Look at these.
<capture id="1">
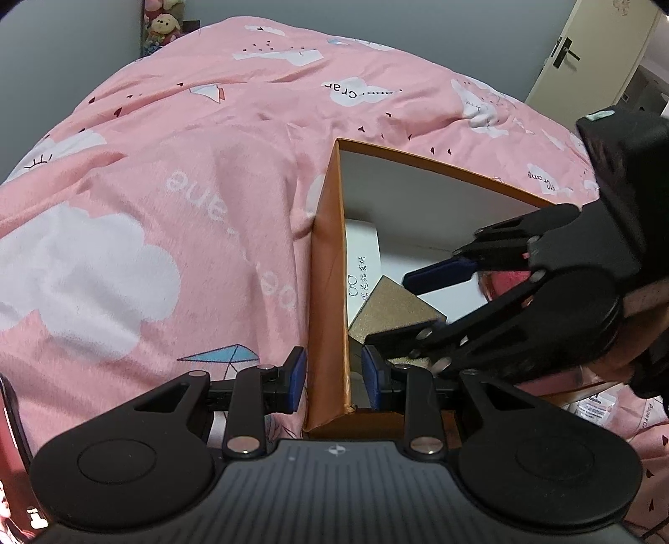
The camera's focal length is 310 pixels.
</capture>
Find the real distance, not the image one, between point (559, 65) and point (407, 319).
Around 2356 millimetres, point to point.

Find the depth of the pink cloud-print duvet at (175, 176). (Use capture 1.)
It's about 184 millimetres away.

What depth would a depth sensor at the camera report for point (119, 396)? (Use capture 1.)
That's 114 millimetres.

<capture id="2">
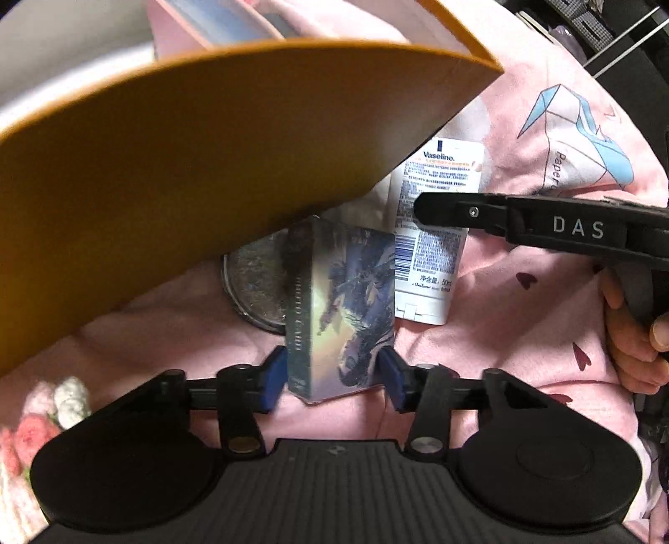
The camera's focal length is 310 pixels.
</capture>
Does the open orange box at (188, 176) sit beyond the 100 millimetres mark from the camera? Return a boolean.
false

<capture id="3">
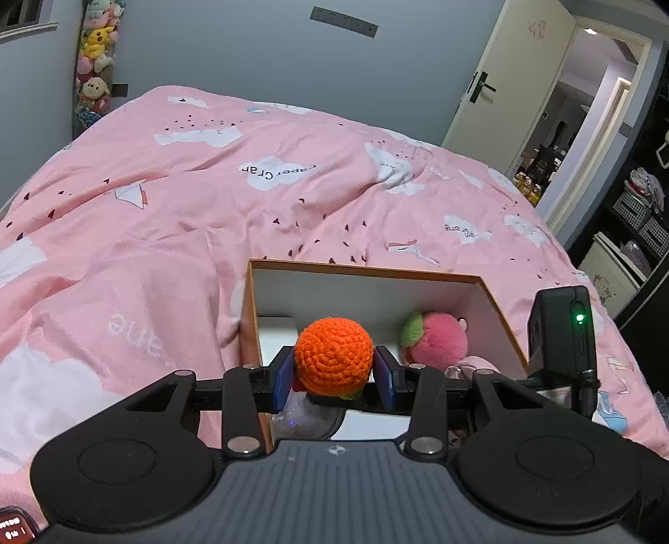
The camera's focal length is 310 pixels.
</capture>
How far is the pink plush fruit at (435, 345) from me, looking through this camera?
374 millimetres or so.

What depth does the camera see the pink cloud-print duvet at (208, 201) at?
That's 424 millimetres.

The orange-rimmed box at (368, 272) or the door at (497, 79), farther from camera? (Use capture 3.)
the door

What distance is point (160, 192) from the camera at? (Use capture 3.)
It's roughly 386 millimetres from the lens.

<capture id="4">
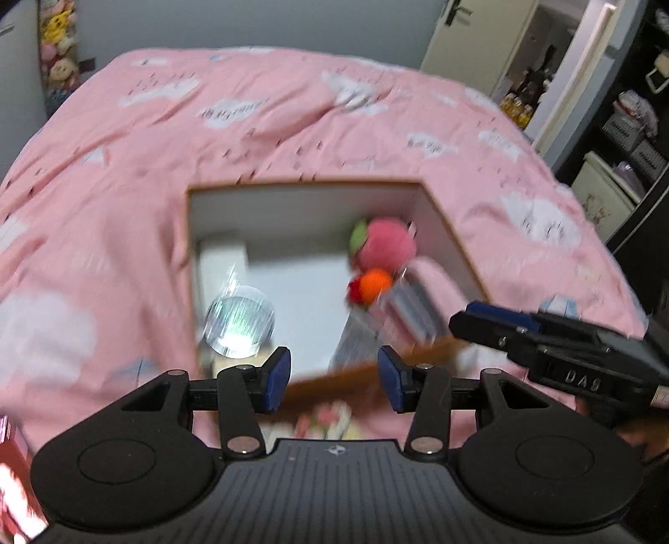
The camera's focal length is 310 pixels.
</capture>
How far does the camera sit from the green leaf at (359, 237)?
About 406 millimetres.

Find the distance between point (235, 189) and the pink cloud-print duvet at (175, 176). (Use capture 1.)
It's about 52 millimetres.

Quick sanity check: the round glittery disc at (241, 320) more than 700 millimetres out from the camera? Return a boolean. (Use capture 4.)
false

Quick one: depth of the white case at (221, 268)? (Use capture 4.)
355 millimetres.

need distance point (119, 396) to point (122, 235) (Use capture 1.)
I get 90 millimetres.

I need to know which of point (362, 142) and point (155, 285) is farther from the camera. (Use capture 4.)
Point (362, 142) lies farther out.

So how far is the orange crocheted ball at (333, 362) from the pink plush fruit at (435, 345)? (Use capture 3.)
I get 284 millimetres.

